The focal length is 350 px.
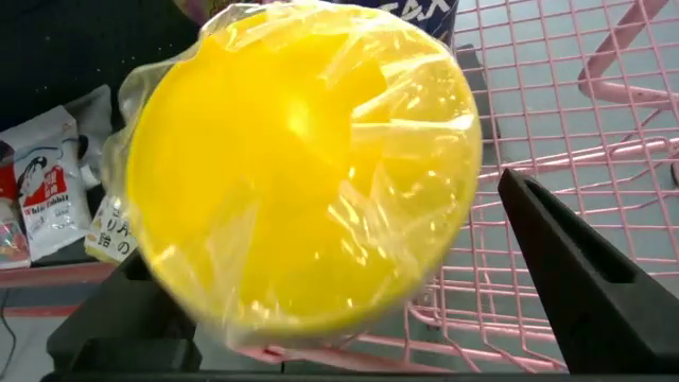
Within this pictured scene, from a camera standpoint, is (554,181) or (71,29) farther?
(554,181)

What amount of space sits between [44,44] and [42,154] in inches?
6.44

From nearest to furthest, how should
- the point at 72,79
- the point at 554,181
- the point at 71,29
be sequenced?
1. the point at 71,29
2. the point at 72,79
3. the point at 554,181

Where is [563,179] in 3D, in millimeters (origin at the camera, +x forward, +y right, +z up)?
(857, 554, 29)

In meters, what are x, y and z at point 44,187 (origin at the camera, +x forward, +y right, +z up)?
(0.533, -0.447, 0.007)

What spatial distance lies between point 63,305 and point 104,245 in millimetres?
784

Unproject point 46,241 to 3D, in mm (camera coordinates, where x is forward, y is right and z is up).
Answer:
(534, -445, -75)

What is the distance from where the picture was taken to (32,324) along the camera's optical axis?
119.1 centimetres

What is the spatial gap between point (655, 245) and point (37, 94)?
4.049 ft

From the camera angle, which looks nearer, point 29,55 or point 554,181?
point 29,55

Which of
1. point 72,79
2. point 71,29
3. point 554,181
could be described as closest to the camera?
point 71,29

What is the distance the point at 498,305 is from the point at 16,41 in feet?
3.16

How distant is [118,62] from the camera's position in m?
0.54

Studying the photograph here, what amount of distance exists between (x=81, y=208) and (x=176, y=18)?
0.31m

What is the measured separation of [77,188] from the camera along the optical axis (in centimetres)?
52.3

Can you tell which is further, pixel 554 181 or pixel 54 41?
pixel 554 181

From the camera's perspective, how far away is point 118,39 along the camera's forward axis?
494 millimetres

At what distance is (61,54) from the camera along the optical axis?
524 millimetres

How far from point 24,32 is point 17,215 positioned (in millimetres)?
283

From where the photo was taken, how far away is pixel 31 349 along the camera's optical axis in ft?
3.82

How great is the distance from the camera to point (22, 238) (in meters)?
0.56

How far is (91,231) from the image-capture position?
49.2 cm

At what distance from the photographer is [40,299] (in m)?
1.06
